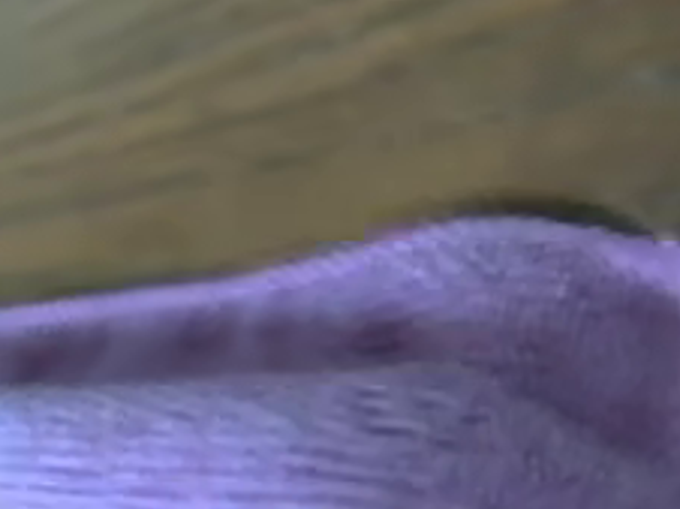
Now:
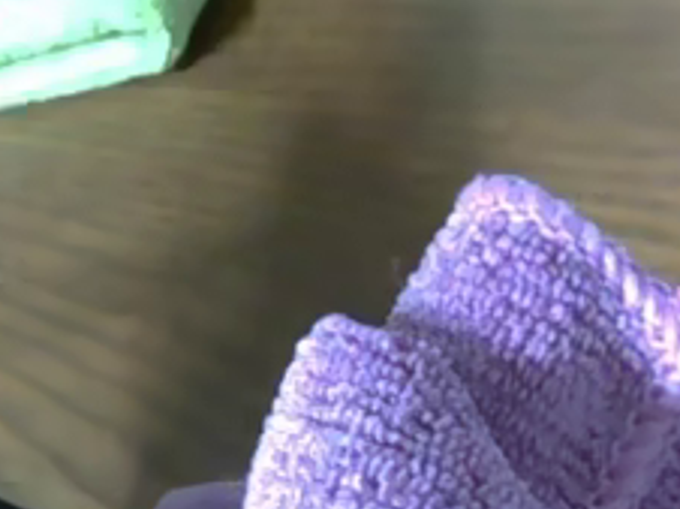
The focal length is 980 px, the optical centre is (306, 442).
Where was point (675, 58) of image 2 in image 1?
out of view
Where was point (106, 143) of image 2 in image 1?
out of view
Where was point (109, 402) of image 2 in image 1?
out of view
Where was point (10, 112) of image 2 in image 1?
out of view
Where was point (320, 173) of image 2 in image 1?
out of view
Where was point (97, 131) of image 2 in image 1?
out of view
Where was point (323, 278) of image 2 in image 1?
out of view
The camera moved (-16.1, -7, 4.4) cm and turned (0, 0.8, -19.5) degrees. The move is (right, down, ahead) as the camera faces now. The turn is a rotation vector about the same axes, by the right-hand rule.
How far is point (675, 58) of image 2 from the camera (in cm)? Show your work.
Same point in image 1: out of view, so can't triangulate
Depth: about 19.4 cm
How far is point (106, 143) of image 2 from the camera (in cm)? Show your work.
Same point in image 1: out of view, so can't triangulate
Depth: about 30.0 cm
